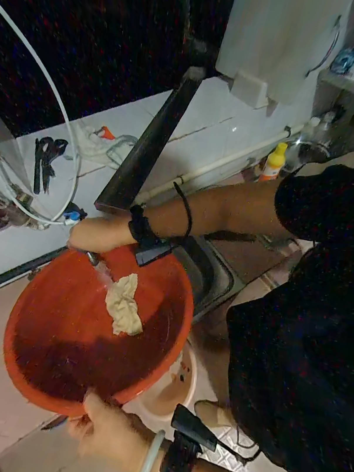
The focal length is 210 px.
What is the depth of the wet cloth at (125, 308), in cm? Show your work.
Edge pixels: (124, 276), (130, 335)
Actual size across the view ≈ 16.9 cm
Apparent size = √((130 − 124)² + (335 − 276)²) = 59 px
Distance from the camera = focal length × actual size / apparent size = 210 × 16.9 / 59 = 60.2 cm
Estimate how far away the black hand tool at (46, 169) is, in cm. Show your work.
Edge pixels: (50, 136), (47, 193)
Actual size across the view ≈ 14.6 cm
Apparent size = √((50 − 47)² + (193 − 136)²) = 57 px
Distance from the camera = focal length × actual size / apparent size = 210 × 14.6 / 57 = 53.8 cm
